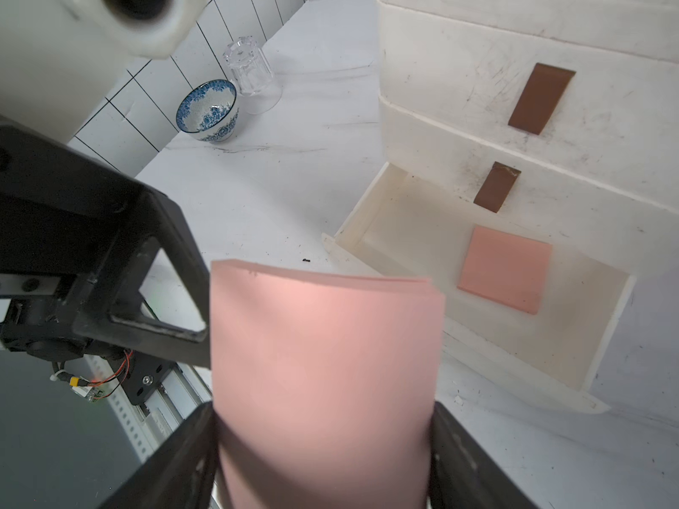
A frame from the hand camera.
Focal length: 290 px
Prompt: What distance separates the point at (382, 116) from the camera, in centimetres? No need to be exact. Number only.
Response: 29

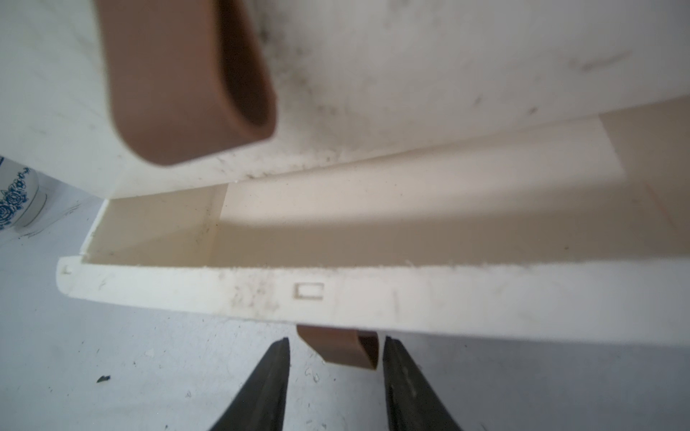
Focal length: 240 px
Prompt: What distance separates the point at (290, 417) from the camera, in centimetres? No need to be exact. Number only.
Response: 12

